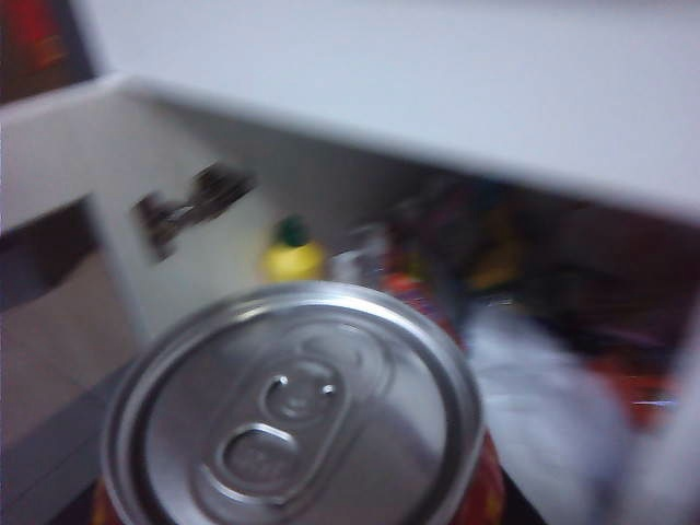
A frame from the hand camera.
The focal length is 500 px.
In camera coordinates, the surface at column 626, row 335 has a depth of 55.4cm.
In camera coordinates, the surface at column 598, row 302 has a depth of 68.7cm.
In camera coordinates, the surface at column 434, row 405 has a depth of 7.2cm.
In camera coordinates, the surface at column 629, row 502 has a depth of 27.9cm.
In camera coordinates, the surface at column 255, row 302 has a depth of 8.6cm.
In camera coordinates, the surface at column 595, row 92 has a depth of 18.8cm.
